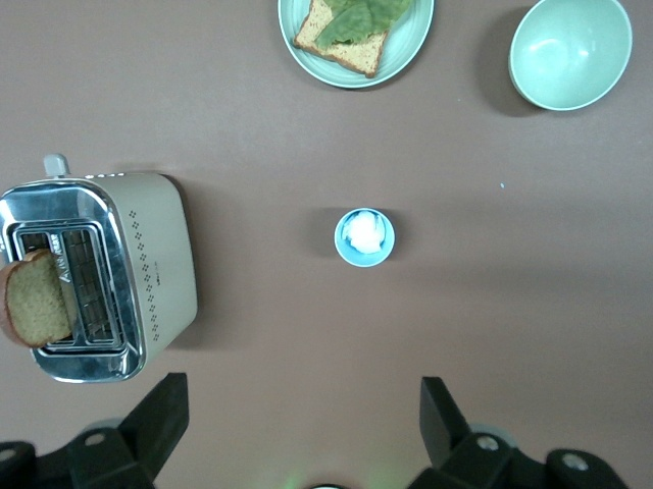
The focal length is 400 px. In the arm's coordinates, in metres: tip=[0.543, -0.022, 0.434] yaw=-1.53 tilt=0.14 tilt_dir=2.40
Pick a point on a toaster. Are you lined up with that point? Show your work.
Toaster: at (114, 229)
Going straight down, the gripper lands at: (350, 239)
Error right in the image ≈ -0.259 m
Error up in the image ≈ 0.036 m
Image right, in the arm's axes = (cos(yaw), sin(yaw)) = (cos(-1.53), sin(-1.53)) = (0.041, -0.999)
Image up, in the arm's axes = (-sin(yaw), cos(yaw)) = (0.999, 0.041)
Move = error right · image right + error up · image up = -0.259 · (0.041, -0.999) + 0.036 · (0.999, 0.041) = (0.025, 0.260) m
Target = tip + move = (0.543, -0.022) + (0.025, 0.260) = (0.568, 0.238) m
Length of the move = √(0.025² + 0.260²) = 0.261 m
Lined up (within 0.02 m)? 0.261 ≥ 0.02, so no
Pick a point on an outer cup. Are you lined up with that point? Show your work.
Outer cup: at (357, 259)
Going straight down, the gripper lands at: (350, 239)
Error right in the image ≈ 0.010 m
Error up in the image ≈ -0.023 m
Image right, in the arm's axes = (cos(yaw), sin(yaw)) = (cos(-1.53), sin(-1.53)) = (0.041, -0.999)
Image up, in the arm's axes = (-sin(yaw), cos(yaw)) = (0.999, 0.041)
Move = error right · image right + error up · image up = 0.010 · (0.041, -0.999) + (-0.023) · (0.999, 0.041) = (-0.023, -0.011) m
Target = tip + move = (0.543, -0.022) + (-0.023, -0.011) = (0.520, -0.033) m
Length of the move = √((-0.023)² + (-0.011)²) = 0.025 m
Lined up (within 0.02 m)? 0.025 ≥ 0.02, so no
